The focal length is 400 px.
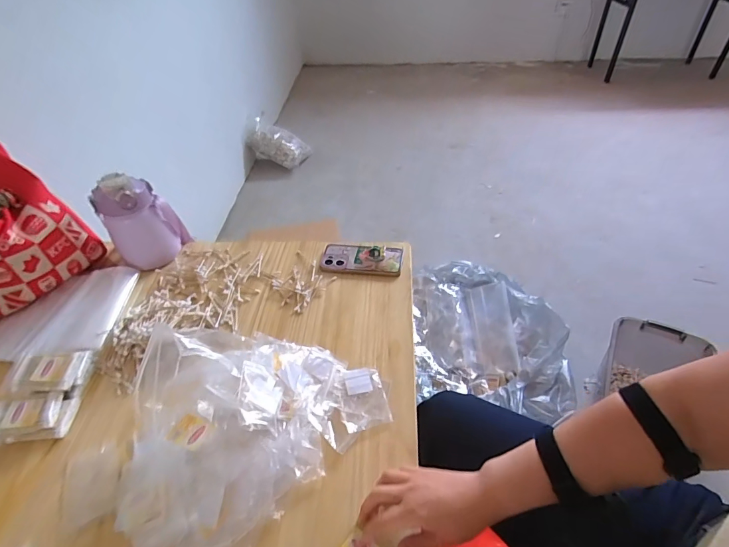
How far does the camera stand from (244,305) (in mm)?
746

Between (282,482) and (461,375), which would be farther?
(461,375)

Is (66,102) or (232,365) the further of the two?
(66,102)

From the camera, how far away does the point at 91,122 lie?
1.65 metres

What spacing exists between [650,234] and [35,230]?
78.27 inches

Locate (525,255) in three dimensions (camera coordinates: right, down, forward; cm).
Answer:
(64.8, -7.0, 155.2)

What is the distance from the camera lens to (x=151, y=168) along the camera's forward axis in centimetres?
179.0

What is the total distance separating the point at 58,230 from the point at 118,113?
108.8cm

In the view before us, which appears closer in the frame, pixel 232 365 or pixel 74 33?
pixel 232 365

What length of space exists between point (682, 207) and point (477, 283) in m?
1.31

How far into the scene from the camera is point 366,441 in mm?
548

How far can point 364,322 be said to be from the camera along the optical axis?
2.349 ft

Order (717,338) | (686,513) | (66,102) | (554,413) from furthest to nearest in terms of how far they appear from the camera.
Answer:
(66,102) → (717,338) → (554,413) → (686,513)

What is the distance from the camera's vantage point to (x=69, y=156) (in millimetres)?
1685

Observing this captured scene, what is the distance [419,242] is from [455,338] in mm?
704

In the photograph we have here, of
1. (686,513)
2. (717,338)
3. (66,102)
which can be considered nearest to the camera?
(686,513)

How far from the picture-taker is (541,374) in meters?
1.03

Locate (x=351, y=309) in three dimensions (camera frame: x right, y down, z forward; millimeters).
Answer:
(-20, 68, 737)

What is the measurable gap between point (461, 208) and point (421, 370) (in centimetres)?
102.2

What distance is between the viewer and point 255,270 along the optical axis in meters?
0.82

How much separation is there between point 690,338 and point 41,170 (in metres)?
2.25

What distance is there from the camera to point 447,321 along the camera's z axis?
3.826 feet

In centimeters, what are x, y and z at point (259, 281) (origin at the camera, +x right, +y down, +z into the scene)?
(-19.6, 1.8, 79.3)
